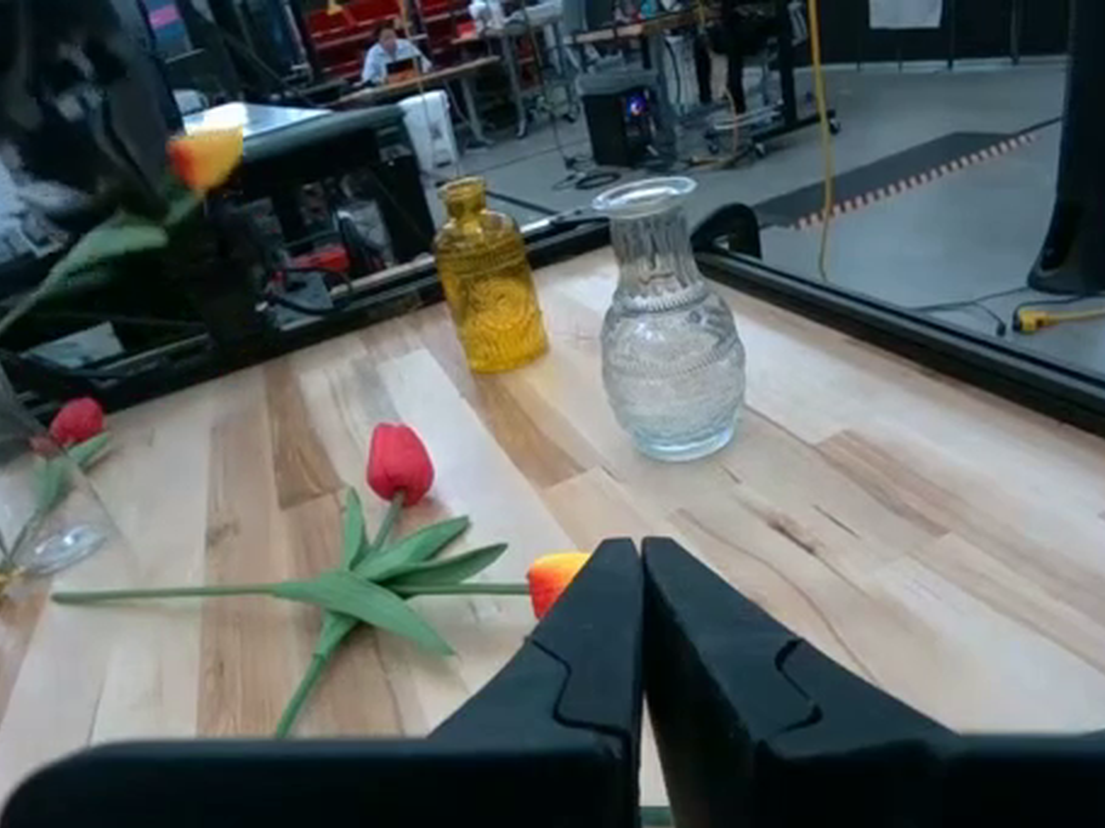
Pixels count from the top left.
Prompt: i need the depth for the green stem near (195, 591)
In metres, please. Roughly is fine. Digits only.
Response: 0.39

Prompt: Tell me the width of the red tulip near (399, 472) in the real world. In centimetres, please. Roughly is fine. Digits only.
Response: 3

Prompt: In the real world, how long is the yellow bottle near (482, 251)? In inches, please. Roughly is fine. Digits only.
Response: 5

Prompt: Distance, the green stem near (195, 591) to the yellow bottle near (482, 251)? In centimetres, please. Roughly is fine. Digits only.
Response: 28

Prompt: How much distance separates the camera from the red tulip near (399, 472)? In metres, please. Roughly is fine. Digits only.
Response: 0.41

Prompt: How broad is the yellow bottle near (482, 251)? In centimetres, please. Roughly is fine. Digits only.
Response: 6

